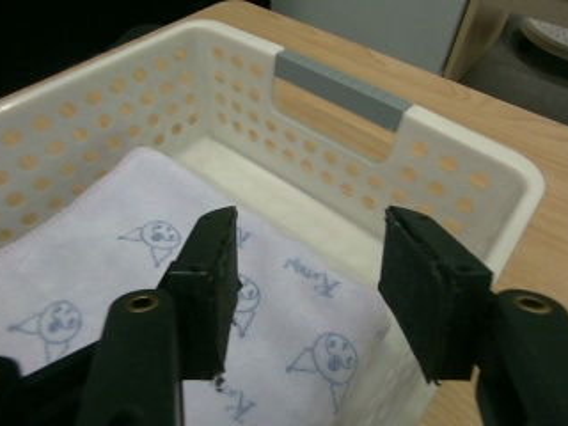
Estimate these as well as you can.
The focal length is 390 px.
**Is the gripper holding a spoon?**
No, there is no spoon in the gripper.

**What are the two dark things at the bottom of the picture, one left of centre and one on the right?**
They are the fingers of the gripper.

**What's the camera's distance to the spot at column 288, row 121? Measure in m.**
Around 0.228 m.

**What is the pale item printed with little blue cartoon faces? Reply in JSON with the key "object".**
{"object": "cloth"}

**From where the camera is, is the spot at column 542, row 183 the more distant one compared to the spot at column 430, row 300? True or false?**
True

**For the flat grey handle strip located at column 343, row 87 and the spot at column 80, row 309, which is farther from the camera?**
The flat grey handle strip located at column 343, row 87 lies farther out.

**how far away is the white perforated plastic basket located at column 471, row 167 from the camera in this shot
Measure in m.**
I'd estimate 0.170 m.

